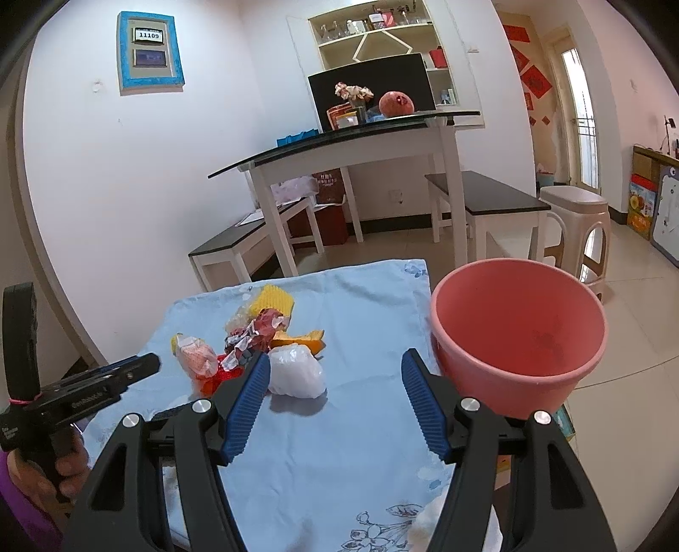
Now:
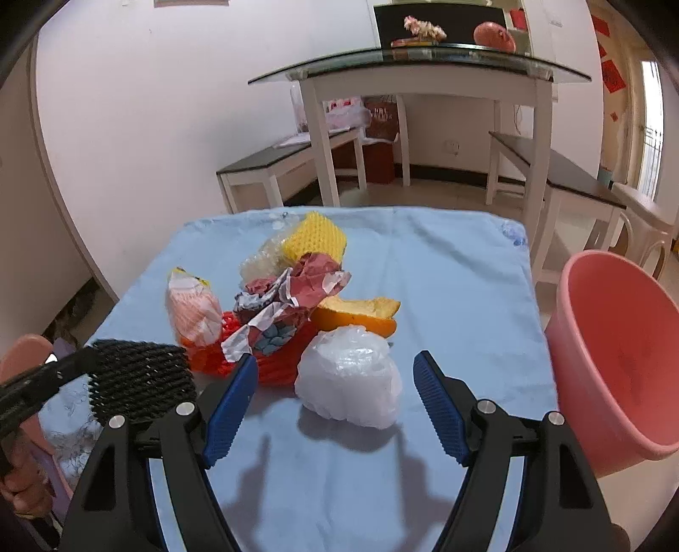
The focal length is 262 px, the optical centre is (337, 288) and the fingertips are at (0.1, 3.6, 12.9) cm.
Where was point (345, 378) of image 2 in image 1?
[286, 365]
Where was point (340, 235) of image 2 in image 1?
[288, 297]
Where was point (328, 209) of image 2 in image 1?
[280, 280]
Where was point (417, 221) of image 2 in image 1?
[341, 277]
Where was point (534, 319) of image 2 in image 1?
[418, 324]
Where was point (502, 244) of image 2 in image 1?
[401, 279]
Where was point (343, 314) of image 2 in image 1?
[287, 340]
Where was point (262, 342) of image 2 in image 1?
[243, 360]
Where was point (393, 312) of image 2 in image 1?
[321, 336]
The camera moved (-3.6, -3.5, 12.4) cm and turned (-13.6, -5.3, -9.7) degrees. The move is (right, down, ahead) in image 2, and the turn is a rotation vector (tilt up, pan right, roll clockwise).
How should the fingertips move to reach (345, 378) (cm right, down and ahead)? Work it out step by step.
Same point in image 1: (286, 365)
Lens distortion: small
Corrected for the turn = (286, 365) rotated by (13.6, 5.3, 9.7) degrees = (306, 293)
Disparity in y = 293 - 378 = -85 px
Pixels from centre = 293 - 288 = 5 px
Depth = (focal length · move down - pixels from centre · move ahead) / disparity = (262 · (-3.5) - 5 · 12.4) / (-85) = (-917 - 62) / (-85) = -979 / (-85) = 11.5 cm
Right of the camera ≈ 0.4 cm
Down from the camera ≈ 4.1 cm
From the fingertips = (right, down, depth) - fingertips = (0.4, 4.1, 11.5) - (0.1, 3.6, 12.9) = (0.3, 0.5, -1.4) cm
If I closed now, would that point be between the fingertips? yes
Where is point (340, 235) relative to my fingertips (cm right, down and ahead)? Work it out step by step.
Same point in image 1: (288, 297)
Lens distortion: small
Corrected for the turn = (288, 297) rotated by (13.6, 5.3, 9.7) degrees = (316, 228)
Disparity in x = 316 - 340 = -24 px
Pixels from centre = 316 - 337 = -21 px
Depth = (focal length · move right - pixels from centre · move ahead) / disparity = (262 · (-3.6) - (-21) · 12.4) / (-24) = (-943.2 - (-260.4)) / (-24) = -682.8 / (-24) = 28.4 cm
Right of the camera = (x - centre x) · depth / focal length = (340 - 337) · 28.4 / 262 = 0.3 cm
Down from the camera = (y - centre y) · depth / focal length = (235 - 288) · 28.4 / 262 = -5.7 cm
From the fingertips = (right, down, depth) - fingertips = (0.3, -5.7, 28.4) - (0.1, 3.6, 12.9) = (0.2, -9.3, 15.5) cm
If I closed now, would that point be between the fingertips? no
